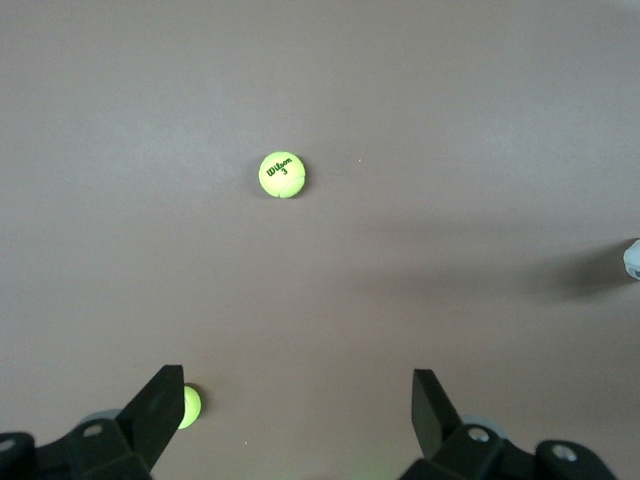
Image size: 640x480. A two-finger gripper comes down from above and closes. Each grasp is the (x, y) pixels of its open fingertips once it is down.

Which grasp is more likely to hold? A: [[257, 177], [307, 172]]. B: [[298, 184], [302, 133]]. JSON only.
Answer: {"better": "A", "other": "finger_hits_object"}

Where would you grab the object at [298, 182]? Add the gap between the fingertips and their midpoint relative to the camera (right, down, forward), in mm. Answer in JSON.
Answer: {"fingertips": [[276, 202], [289, 146]], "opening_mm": 86, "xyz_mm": [-61, -104, 586]}

